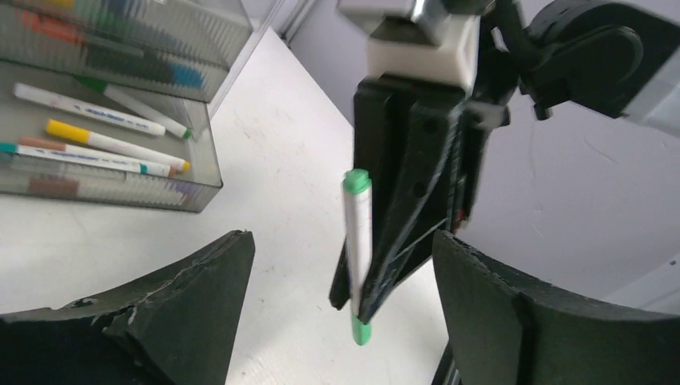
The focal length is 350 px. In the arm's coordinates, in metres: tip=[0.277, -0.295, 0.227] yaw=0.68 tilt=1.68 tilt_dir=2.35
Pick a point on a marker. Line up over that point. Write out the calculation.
Marker: pixel (358, 241)
Spot straight below the gripper: (164, 381)
Error right in the image: about 0.021 m
Error up in the image: about 0.019 m
Image right, in the arm's axes = (cos(yaw), sin(yaw)) = (cos(0.68), sin(0.68)) = (0.778, 0.629)
Image up, in the arm's axes = (-sin(yaw), cos(yaw)) = (-0.629, 0.778)
Move = error right * image right + error up * image up = 0.021 * (0.778, 0.629) + 0.019 * (-0.629, 0.778) = (0.004, 0.028) m
Target = tip + move = (0.277, -0.295) + (0.004, 0.028) = (0.281, -0.267) m
Distance to move = sqrt(0.004^2 + 0.028^2) = 0.028 m
Already lined up (within 0.02 m)? 0.028 >= 0.02, so no
